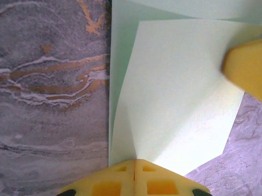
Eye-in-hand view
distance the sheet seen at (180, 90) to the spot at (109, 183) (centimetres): 5
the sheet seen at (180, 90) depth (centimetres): 9
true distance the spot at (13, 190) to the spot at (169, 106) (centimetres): 7
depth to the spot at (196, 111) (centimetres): 10
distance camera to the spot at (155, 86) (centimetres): 8
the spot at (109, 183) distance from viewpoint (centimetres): 7
